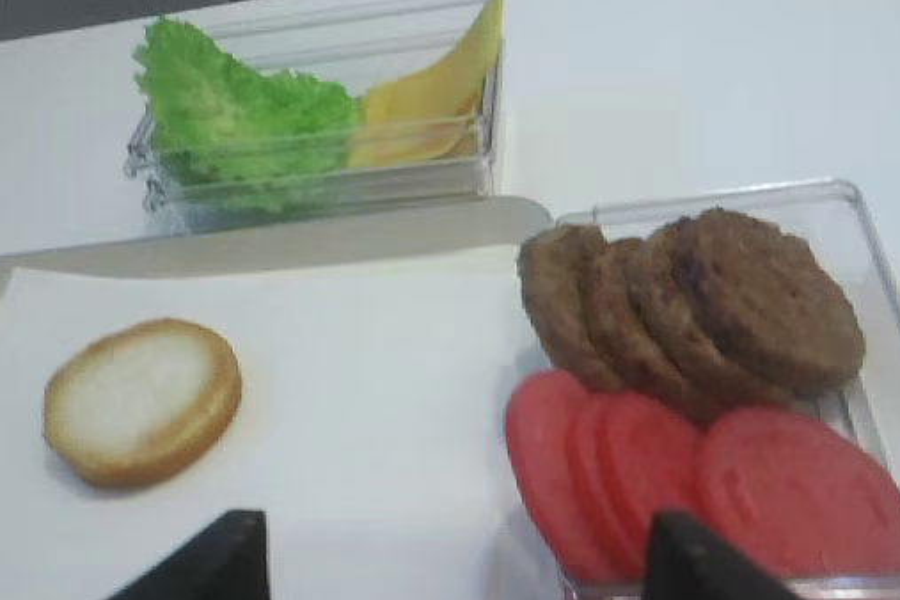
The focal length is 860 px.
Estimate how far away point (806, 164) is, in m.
0.467
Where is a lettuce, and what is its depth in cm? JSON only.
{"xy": [238, 130], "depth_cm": 50.5}
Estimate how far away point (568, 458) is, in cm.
29.7
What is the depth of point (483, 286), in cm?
44.7
